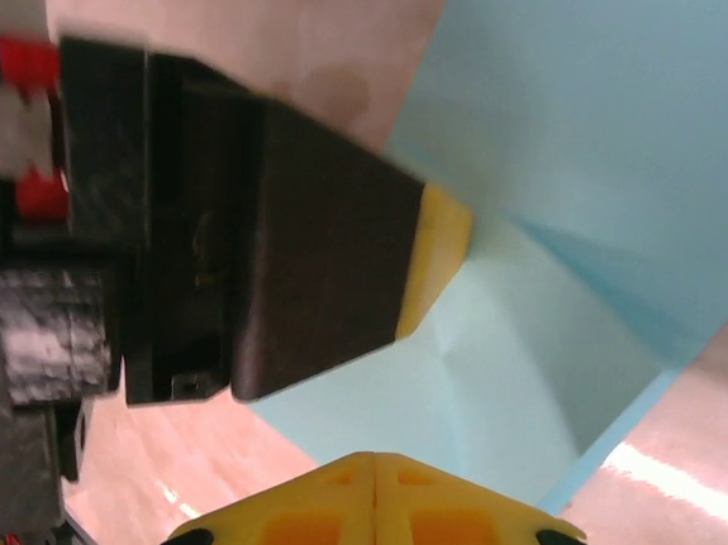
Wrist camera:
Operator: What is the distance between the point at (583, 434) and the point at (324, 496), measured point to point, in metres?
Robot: 0.082 m
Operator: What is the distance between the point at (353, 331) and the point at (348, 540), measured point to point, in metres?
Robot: 0.044 m
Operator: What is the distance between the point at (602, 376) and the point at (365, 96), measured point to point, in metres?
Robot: 0.100 m
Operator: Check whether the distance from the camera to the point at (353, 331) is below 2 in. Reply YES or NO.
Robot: NO
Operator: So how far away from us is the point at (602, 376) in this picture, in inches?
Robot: 4.8 in
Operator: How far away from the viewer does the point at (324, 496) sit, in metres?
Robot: 0.072 m
